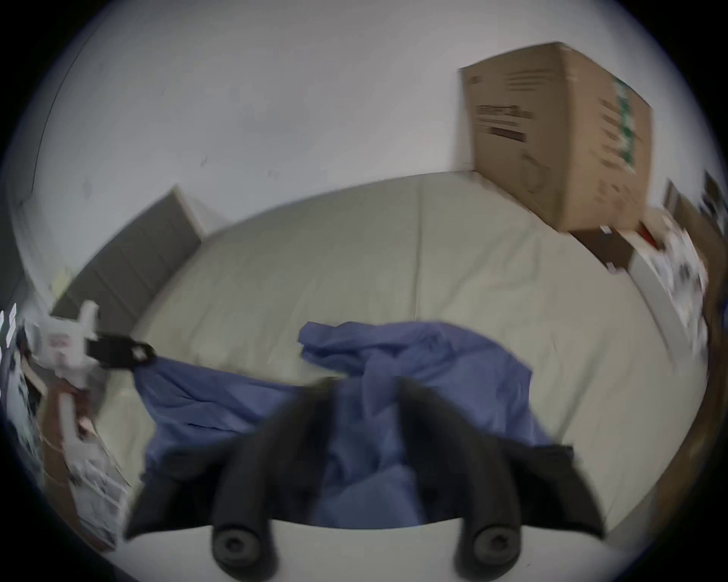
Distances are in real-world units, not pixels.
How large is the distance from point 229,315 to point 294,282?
0.174m

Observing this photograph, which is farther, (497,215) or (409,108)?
(409,108)

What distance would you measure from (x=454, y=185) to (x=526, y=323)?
0.638 meters

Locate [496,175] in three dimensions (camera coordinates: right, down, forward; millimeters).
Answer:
(512, -448, 652)

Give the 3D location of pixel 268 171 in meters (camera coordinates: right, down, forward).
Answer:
(-0.446, -0.563, 0.846)

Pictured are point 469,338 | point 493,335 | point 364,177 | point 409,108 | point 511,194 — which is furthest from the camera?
point 364,177

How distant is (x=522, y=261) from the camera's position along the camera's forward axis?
1.146 feet

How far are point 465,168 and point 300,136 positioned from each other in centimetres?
75.8

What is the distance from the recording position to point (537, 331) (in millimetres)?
248

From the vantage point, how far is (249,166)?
2.688ft

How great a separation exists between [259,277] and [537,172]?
82.3 cm

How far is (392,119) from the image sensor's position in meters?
0.702

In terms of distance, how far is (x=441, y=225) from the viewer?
500 millimetres

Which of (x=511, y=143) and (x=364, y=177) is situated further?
(x=364, y=177)

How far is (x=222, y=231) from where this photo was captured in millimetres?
1015

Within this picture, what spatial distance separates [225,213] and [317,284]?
37.49 inches

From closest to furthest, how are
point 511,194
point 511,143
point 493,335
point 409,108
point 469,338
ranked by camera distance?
point 469,338 → point 493,335 → point 511,143 → point 511,194 → point 409,108

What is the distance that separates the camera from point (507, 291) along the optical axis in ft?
1.021

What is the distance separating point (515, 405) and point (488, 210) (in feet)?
1.735

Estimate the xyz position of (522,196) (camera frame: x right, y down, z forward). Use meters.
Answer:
(0.510, -0.305, 0.528)

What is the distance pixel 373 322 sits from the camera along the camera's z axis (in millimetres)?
333

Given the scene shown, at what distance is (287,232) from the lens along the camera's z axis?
689 mm

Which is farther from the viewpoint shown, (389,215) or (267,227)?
(267,227)
